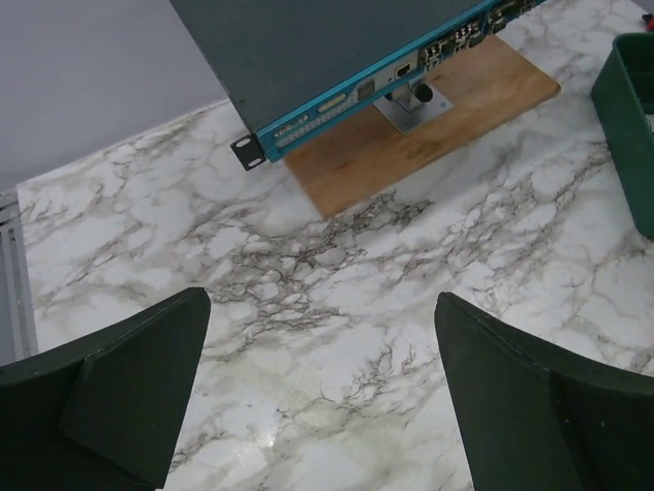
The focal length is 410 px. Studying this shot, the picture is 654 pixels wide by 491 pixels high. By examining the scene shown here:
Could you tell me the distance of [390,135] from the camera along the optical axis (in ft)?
2.00

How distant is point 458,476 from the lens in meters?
0.41

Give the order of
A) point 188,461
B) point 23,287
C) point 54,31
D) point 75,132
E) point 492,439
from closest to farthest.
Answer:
point 492,439, point 188,461, point 54,31, point 23,287, point 75,132

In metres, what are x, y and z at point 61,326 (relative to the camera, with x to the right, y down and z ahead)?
(-0.342, 0.104, 0.517)

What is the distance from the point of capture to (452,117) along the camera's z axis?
2.035 feet

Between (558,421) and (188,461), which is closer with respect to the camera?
(558,421)

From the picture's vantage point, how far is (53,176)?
634mm

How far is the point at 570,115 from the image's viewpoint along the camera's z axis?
623mm

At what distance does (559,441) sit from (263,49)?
13.67 inches

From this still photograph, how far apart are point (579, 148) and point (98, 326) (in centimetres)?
71.5

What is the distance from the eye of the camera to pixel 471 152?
60.2cm

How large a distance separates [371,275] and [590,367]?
443mm

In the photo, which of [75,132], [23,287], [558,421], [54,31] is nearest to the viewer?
[558,421]

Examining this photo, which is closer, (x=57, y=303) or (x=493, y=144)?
(x=57, y=303)

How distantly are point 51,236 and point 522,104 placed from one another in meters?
0.73

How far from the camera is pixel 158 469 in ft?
0.35

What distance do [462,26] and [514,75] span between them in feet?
1.29

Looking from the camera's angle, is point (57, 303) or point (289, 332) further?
point (57, 303)

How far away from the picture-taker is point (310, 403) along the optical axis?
454mm

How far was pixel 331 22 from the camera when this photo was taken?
13.24 inches

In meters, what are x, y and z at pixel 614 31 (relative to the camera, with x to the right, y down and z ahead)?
(0.504, -0.376, 0.705)

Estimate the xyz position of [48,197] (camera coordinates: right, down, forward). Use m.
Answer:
(-0.426, -0.073, 0.615)

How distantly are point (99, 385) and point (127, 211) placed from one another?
22.68 inches
